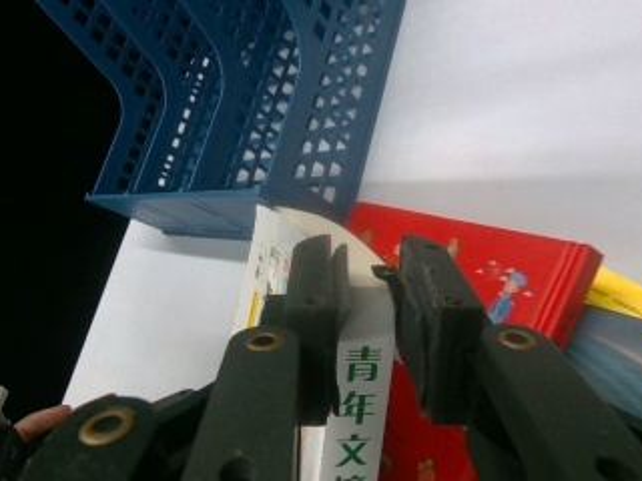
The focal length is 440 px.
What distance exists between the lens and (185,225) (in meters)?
0.416

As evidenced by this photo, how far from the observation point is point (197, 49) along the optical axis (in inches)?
16.39

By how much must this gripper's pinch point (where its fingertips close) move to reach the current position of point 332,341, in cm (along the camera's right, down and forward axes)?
(-0.8, 1.1, -3.6)

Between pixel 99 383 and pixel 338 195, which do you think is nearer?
pixel 338 195

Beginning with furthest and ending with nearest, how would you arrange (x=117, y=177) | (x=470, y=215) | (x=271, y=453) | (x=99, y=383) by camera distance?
(x=99, y=383), (x=117, y=177), (x=470, y=215), (x=271, y=453)

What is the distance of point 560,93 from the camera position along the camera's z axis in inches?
10.54

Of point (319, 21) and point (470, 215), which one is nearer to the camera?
point (470, 215)

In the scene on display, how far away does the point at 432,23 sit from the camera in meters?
0.353

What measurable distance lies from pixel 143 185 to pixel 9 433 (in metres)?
0.205

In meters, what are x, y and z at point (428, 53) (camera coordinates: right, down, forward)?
(0.085, -0.149, 0.345)

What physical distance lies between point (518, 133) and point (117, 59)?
15.85 inches

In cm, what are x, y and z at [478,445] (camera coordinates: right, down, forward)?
(2.6, 3.4, 7.2)

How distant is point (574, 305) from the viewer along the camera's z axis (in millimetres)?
181

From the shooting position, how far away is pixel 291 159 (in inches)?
11.24

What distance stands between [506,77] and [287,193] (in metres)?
0.169

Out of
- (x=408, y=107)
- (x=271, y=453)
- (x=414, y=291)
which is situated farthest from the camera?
(x=408, y=107)

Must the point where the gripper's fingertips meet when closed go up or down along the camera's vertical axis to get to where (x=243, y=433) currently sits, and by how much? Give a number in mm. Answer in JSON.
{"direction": "down", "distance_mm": 16}

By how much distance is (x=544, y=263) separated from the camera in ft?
0.633

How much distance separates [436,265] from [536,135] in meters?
0.223

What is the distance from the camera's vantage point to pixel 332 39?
31.2 cm

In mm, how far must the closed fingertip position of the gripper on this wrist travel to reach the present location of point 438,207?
196

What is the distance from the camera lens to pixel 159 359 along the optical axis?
0.422 m

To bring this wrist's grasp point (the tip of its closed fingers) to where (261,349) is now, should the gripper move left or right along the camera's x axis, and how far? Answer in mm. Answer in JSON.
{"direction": "left", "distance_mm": 19}

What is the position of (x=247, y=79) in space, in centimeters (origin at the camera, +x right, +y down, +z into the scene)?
(-6.0, -13.3, 36.0)

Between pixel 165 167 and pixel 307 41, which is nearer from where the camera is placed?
pixel 307 41

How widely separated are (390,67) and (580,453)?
361 millimetres

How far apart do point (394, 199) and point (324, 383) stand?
253 millimetres
